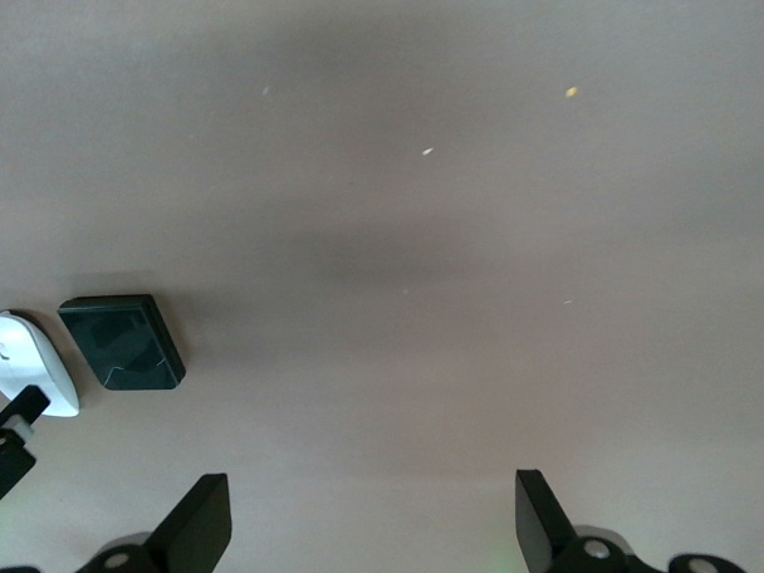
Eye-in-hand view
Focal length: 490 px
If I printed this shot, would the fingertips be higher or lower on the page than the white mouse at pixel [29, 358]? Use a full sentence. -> The fingertips are lower in the shot.
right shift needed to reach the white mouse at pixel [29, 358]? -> nope
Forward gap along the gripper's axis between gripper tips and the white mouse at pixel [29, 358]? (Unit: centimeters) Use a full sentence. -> The gripper's remaining advance to be level with the white mouse at pixel [29, 358] is 23.5 cm.
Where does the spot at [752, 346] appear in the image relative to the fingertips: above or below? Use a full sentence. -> In the image, the spot at [752, 346] is above the fingertips.
